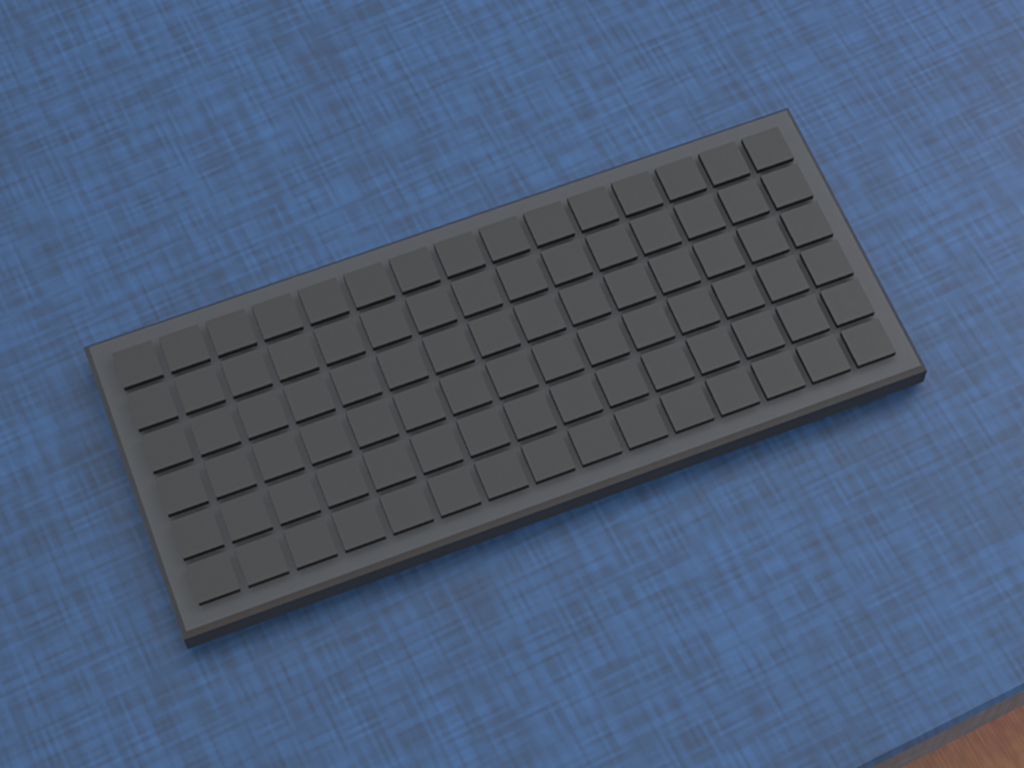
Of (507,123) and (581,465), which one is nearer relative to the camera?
(581,465)

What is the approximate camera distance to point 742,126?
0.929 m

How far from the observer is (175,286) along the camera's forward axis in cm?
91.5

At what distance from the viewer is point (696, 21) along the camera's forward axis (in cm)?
96.9

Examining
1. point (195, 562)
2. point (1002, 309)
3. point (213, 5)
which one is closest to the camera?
point (195, 562)

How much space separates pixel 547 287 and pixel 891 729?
0.706 ft

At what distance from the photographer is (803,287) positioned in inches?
35.09

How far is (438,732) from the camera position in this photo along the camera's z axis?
0.830 meters

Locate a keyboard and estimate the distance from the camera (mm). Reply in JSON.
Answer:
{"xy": [495, 373], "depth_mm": 876}

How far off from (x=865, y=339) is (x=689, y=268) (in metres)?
0.074

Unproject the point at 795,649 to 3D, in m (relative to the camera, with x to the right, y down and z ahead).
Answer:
(0.105, 0.098, 0.842)

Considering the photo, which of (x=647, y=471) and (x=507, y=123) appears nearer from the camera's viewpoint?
(x=647, y=471)

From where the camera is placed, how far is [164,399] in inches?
34.37

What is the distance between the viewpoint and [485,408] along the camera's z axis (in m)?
0.873

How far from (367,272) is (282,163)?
74mm

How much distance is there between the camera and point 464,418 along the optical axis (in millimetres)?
868

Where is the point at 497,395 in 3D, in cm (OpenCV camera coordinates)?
(-0.6, 0.4, 87.5)

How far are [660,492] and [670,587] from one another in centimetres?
3.9
